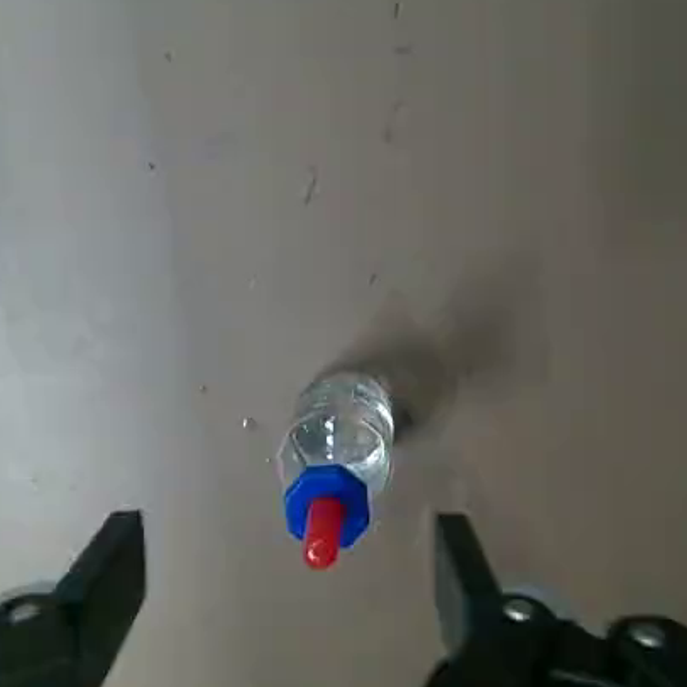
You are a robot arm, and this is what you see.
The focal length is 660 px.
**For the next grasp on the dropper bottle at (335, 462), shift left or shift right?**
Right.

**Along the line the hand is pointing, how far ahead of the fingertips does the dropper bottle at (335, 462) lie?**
Around 125 millimetres.

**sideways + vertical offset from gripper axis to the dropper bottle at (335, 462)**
Right 11 millimetres / down 29 millimetres.

